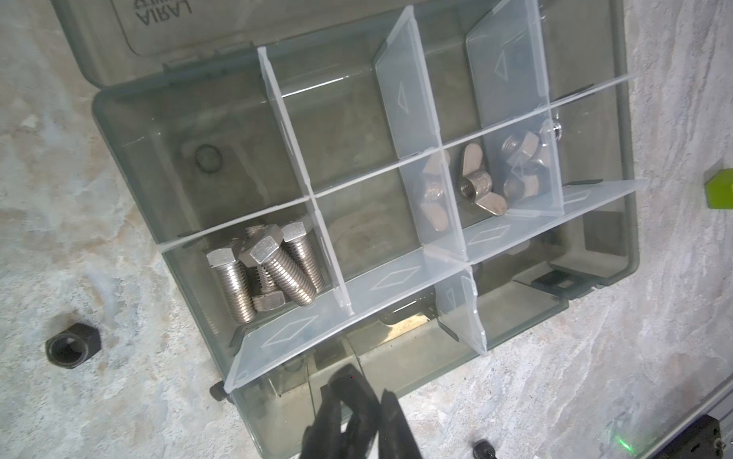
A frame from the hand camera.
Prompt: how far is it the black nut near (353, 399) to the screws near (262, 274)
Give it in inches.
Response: 4.1 inches

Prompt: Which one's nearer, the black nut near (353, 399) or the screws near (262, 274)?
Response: The black nut

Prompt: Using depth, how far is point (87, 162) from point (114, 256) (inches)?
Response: 2.1 inches

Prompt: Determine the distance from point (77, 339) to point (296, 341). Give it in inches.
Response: 5.2 inches

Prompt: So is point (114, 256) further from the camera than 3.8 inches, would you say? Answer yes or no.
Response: Yes

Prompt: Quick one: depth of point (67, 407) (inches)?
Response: 6.1 inches

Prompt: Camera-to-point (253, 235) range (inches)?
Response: 6.1 inches

